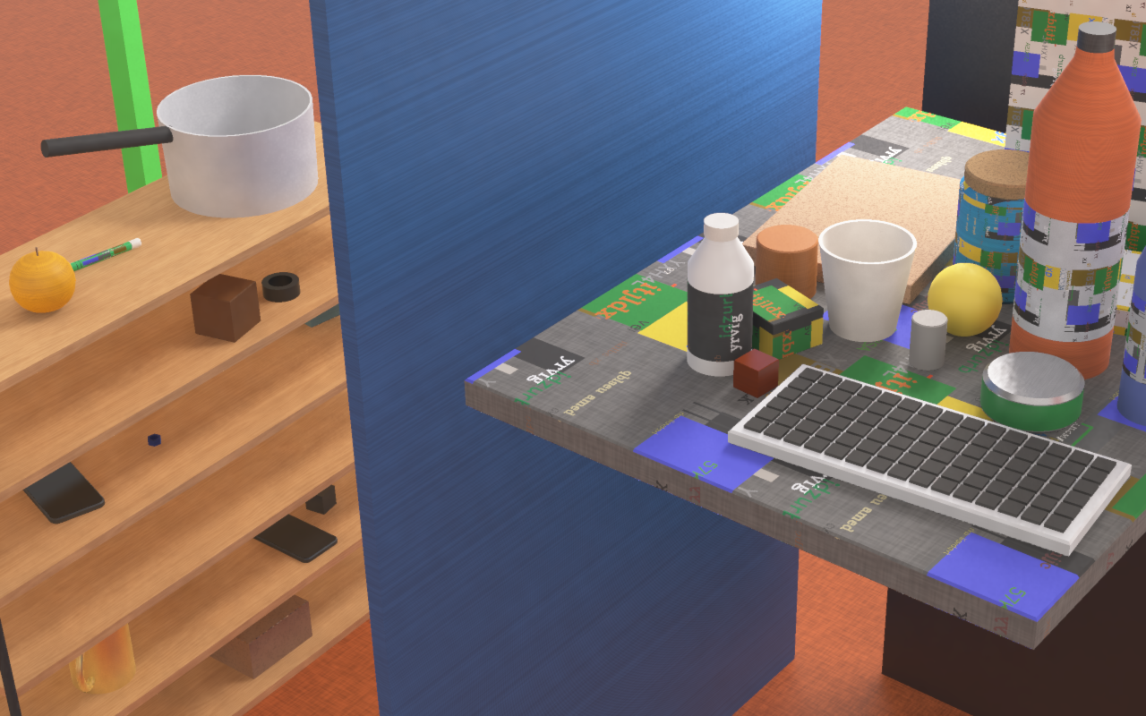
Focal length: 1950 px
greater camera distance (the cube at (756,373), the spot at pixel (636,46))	spot at pixel (636,46)
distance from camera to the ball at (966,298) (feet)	5.7
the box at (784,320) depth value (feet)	5.7
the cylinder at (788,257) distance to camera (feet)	6.0
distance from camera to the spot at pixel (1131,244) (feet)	6.2
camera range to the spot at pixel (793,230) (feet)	6.1
